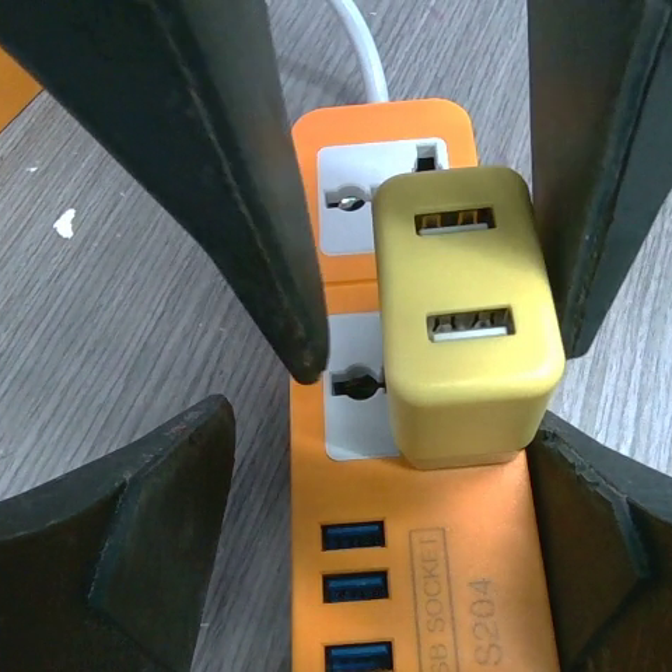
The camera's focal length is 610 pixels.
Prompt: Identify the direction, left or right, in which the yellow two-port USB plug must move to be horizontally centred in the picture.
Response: left

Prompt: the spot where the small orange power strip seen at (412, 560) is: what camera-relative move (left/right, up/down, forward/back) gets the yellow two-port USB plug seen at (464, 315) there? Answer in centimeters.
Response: 0.6 to the left / 4.5 down / 2.4 forward

